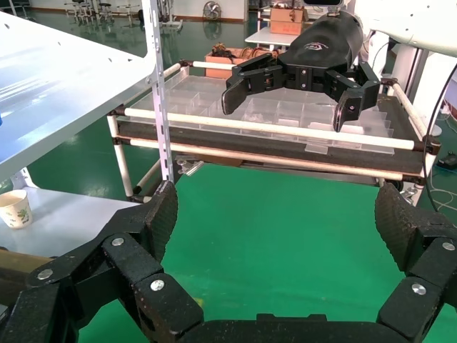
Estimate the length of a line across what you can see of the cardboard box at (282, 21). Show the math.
Real size ≈ 37.6 cm
Edges: (270, 21), (303, 22)
Size in pixels = sqrt((303 - 270)^2 + (22 - 21)^2) = 33 px
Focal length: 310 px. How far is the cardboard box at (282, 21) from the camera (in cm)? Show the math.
Depth = focal length * real size / size in pixels = 310 * 37.6 / 33 = 353.2 cm
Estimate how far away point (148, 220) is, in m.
0.120
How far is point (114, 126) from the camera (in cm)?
112.1
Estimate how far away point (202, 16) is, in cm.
497.9
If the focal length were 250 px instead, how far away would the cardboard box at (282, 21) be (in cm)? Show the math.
Depth = focal length * real size / size in pixels = 250 * 37.6 / 33 = 284.8 cm
